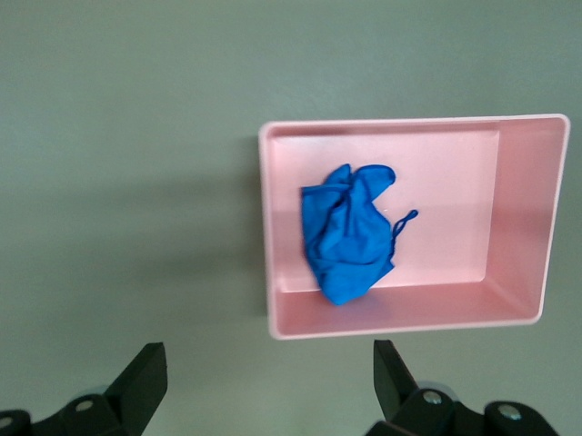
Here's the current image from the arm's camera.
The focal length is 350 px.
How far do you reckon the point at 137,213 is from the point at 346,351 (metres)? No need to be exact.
0.35 metres
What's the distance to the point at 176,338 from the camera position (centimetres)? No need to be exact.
50 centimetres
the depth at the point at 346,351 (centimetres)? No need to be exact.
52 centimetres
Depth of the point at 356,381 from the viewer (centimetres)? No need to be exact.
53 centimetres
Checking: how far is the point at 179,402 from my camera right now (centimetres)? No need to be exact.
52 centimetres
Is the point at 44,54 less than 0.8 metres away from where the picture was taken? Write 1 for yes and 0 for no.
1
